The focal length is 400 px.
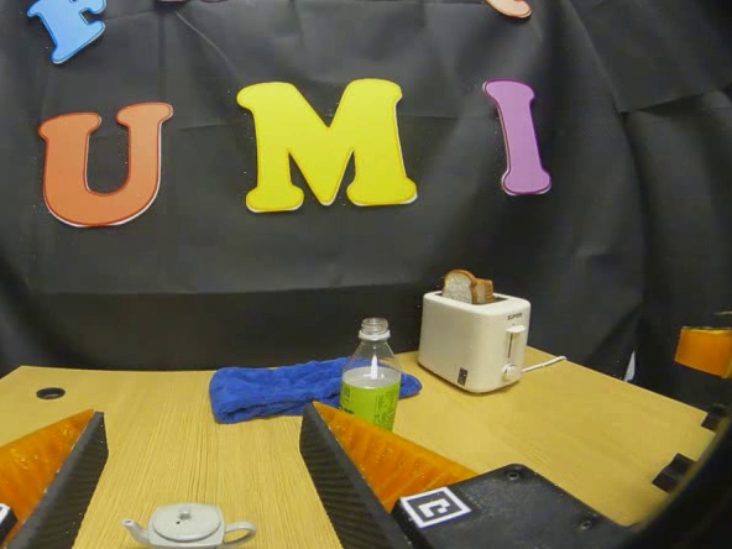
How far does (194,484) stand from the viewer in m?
0.35

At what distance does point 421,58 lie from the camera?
798 mm

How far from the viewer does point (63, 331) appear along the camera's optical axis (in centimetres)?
61.5

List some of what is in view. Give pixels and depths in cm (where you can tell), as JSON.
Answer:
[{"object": "water bottle", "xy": [371, 381]}, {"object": "white toaster", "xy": [475, 338], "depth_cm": 60.5}, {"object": "small white teapot", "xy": [189, 536], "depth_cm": 20.5}, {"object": "blue cloth", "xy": [277, 387]}]

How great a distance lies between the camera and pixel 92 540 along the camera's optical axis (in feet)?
0.71

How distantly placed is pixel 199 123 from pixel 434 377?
28.50 inches

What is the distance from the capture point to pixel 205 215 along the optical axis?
0.70 m

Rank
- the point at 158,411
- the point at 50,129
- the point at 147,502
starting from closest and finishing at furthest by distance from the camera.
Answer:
the point at 147,502 → the point at 158,411 → the point at 50,129

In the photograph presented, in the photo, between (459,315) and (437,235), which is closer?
(459,315)

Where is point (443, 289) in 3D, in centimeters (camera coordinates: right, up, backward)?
(15.0, -3.3, -74.5)

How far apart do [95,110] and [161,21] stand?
312 millimetres

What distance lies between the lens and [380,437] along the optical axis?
12.9 cm

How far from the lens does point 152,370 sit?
2.232 ft

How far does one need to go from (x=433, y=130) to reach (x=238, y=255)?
509 millimetres

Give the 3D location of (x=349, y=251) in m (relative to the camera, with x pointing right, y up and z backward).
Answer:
(-0.032, 0.049, -0.765)

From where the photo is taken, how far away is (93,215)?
2.065 ft

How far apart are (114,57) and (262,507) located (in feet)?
3.31

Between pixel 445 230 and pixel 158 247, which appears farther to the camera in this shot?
pixel 445 230
